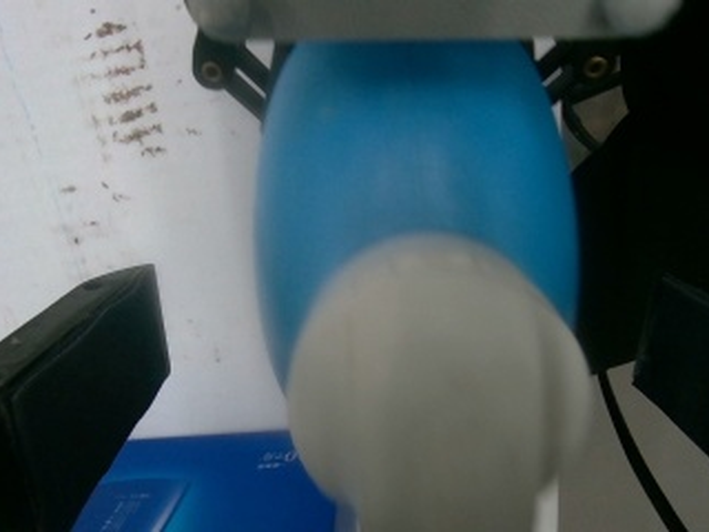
1. For this image, determine the depth of the surface at column 56, row 54.
[A] 10.2 in
[B] 2.4 in
[C] 4.9 in
[A]
2. Looking from the camera, how much further away is the surface at column 91, row 258 than the surface at column 151, row 318?
[A] 3.1 in
[B] 5.0 in
[C] 8.2 in
[D] 13.4 in
[C]
3. Pick the farther one: the surface at column 639, row 185 or the surface at column 703, row 435.
[A] the surface at column 639, row 185
[B] the surface at column 703, row 435
[A]
4. Need the closer of the surface at column 122, row 142 and the surface at column 668, row 324 to the camera.
[A] the surface at column 668, row 324
[B] the surface at column 122, row 142
[A]
